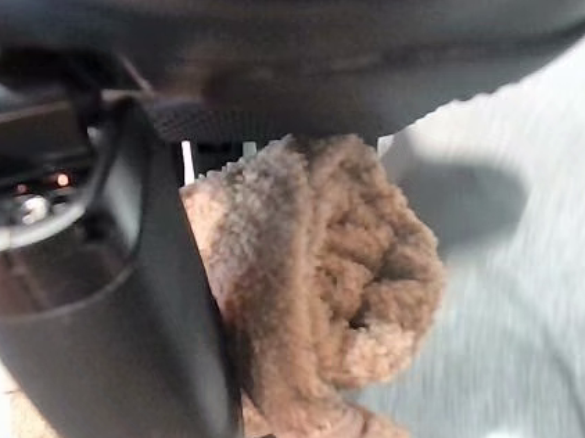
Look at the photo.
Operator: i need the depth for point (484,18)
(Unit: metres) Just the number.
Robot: 0.059
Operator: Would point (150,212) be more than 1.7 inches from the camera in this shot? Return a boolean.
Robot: True
